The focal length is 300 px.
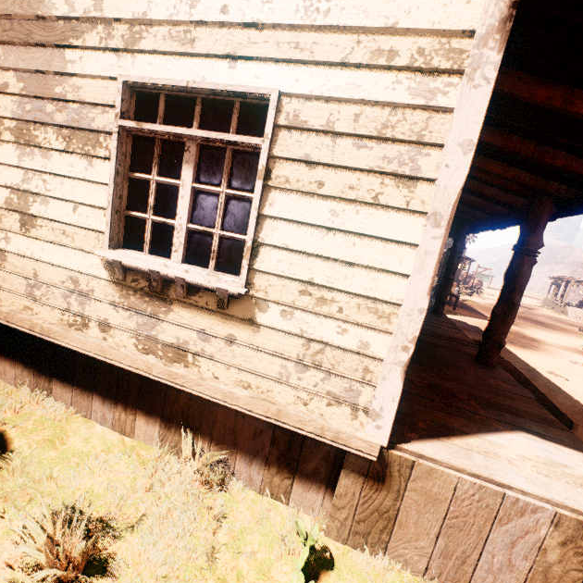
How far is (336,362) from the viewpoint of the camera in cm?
228

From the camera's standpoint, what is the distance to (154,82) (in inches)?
92.8

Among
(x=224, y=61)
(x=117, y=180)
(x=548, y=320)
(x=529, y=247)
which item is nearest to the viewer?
(x=224, y=61)

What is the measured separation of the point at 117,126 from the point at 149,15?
861 mm

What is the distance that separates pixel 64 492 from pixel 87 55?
143 inches

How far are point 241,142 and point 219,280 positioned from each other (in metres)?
1.07

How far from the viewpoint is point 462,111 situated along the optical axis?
1.83 metres

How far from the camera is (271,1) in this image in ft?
6.77

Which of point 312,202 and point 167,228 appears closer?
point 312,202

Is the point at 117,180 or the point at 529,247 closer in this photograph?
the point at 117,180

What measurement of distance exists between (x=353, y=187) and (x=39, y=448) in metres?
3.63

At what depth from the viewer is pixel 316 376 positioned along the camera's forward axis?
2.35 meters

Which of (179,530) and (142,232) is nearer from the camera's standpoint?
(179,530)

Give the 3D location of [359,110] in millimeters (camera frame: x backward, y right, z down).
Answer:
(-2015, 462, -1229)

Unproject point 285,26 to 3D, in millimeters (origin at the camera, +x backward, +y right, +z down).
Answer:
(-2069, -42, -1846)

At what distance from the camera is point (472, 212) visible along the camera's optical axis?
705cm

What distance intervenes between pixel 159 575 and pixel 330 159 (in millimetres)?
3085

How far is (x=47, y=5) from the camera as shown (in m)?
2.56

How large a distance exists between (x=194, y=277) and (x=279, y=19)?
6.37ft

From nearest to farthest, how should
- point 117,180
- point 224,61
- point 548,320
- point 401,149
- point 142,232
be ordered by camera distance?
point 401,149, point 224,61, point 117,180, point 142,232, point 548,320

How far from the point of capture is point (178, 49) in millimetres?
2295

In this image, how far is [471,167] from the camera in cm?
431

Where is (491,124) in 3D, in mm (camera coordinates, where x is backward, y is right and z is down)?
(-3442, 2333, -1944)
